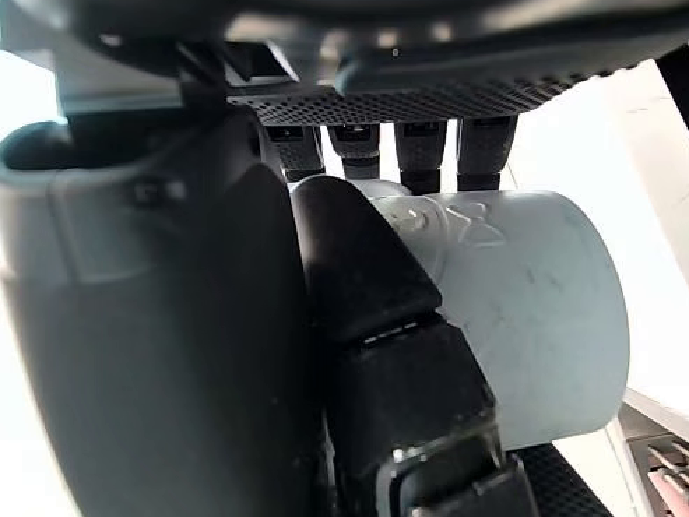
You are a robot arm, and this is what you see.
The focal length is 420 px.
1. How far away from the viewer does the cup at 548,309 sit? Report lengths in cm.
The depth is 8.4 cm.
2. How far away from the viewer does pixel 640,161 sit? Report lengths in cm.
The depth is 27.5 cm.
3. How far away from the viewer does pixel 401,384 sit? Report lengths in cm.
The depth is 5.8 cm.
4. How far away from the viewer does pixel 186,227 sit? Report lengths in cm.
The depth is 4.6 cm.
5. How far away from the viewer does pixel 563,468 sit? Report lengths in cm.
The depth is 7.5 cm.
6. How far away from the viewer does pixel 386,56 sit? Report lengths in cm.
The depth is 5.3 cm.
